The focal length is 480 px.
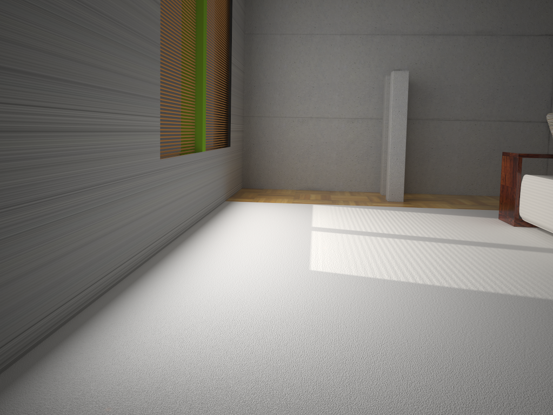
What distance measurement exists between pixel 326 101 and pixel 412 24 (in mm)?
1650

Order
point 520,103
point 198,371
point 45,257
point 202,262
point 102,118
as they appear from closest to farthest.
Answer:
point 198,371 → point 45,257 → point 102,118 → point 202,262 → point 520,103

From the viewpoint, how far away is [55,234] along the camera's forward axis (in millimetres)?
2061

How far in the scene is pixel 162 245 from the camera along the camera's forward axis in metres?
3.55

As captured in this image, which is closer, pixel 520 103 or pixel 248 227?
pixel 248 227

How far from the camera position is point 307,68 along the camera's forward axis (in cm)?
694

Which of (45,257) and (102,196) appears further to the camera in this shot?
(102,196)

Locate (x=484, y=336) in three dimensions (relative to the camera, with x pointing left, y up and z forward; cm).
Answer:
(-92, -57, 217)

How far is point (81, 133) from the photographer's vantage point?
2.23m

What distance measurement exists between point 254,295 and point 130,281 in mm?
747

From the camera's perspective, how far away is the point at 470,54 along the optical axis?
6.72 metres

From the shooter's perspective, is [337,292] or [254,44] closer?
[337,292]

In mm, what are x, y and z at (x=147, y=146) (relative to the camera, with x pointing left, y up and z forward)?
(846, 398, 3119)

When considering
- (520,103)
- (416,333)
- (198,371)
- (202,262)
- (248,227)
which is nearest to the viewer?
(198,371)

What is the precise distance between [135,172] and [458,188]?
17.8 feet

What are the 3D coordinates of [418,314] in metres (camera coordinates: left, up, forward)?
(-0.70, -0.52, 2.40)

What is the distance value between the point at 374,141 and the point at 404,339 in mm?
5224

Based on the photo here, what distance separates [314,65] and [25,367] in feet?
19.6

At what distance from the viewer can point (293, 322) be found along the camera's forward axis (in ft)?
7.47

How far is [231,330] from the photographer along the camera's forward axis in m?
2.17

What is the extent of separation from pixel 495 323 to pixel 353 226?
226 cm

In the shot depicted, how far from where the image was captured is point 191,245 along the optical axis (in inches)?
145

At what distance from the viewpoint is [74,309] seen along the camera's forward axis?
2.27 meters
